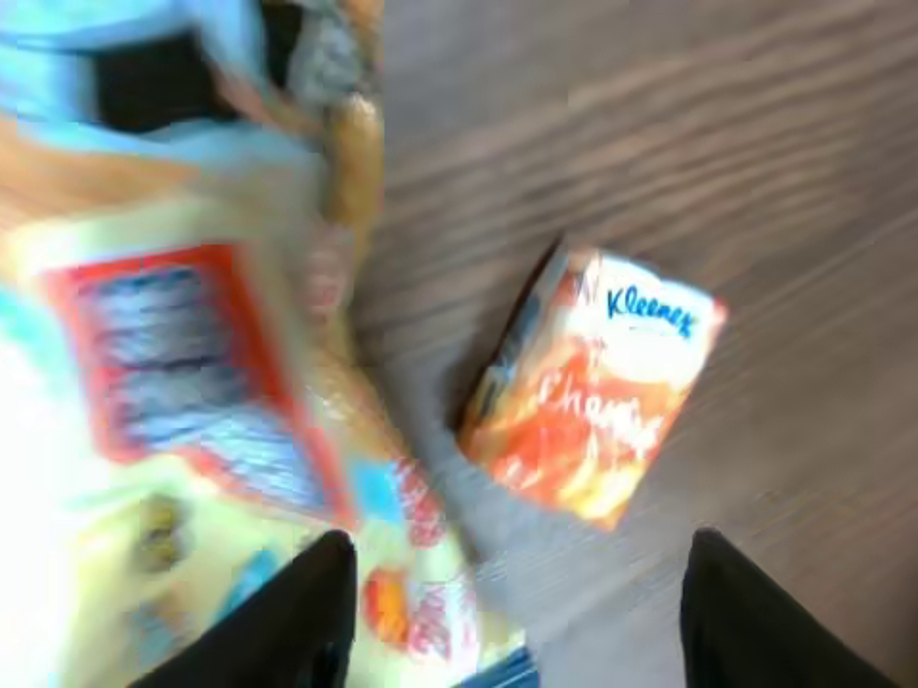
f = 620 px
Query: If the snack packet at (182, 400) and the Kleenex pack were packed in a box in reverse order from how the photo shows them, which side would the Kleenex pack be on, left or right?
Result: left
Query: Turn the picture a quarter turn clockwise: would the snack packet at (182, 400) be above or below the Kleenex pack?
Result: above
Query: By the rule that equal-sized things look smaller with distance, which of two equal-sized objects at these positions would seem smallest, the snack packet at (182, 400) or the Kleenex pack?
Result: the Kleenex pack
